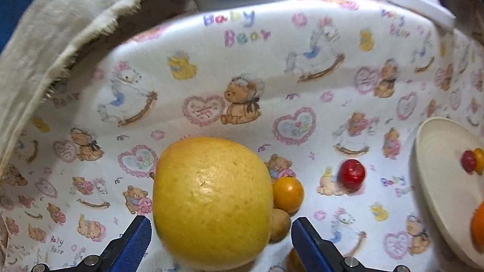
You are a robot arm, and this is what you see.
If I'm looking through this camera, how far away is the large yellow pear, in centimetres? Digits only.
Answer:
9.4
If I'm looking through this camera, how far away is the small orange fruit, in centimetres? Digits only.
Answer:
14.9
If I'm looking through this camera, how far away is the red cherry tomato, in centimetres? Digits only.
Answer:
14.9
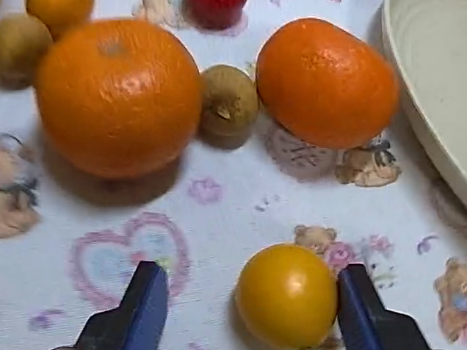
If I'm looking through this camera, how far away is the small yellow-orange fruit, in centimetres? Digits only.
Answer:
10.7
